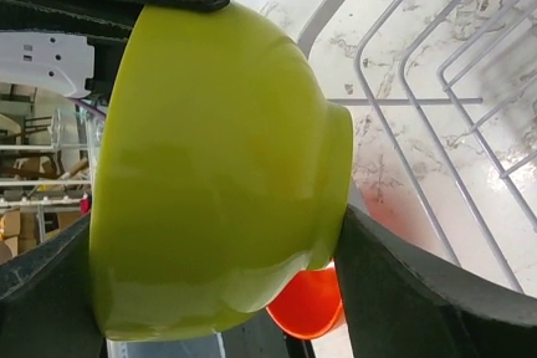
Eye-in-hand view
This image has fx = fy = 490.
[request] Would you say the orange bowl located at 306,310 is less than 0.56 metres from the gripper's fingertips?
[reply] yep
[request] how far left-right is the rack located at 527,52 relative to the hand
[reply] 0.165 metres to the right, more or less.
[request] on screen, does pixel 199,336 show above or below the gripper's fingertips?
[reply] In the picture, pixel 199,336 is below the gripper's fingertips.
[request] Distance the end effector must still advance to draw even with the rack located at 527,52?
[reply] 0.128 metres more.
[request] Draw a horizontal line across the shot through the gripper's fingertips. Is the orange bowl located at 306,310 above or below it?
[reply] In the shot, the orange bowl located at 306,310 is below the gripper's fingertips.
